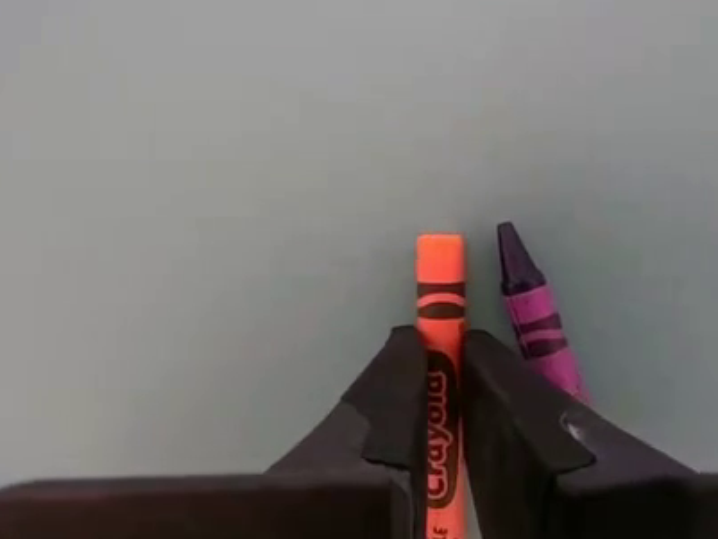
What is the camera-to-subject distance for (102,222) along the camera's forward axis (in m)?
0.098

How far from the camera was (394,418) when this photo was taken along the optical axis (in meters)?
0.070

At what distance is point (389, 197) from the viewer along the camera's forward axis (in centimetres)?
9.0

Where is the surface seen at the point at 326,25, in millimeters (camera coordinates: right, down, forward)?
(-5, -38, 89)

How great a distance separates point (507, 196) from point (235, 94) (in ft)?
0.150

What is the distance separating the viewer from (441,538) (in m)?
0.093

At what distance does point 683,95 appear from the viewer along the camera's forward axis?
82 millimetres

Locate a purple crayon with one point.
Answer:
(539, 317)

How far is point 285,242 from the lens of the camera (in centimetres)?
9.3

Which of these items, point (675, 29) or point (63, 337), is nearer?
point (675, 29)

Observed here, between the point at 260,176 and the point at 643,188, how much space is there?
0.193 feet

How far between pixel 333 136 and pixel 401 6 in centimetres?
2.2

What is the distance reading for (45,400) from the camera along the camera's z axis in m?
0.104

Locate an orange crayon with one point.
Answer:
[437,289]

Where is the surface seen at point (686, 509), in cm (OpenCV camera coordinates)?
(2.0, 1.5, 3.5)

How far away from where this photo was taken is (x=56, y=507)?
0.120 feet

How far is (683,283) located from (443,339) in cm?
3.7
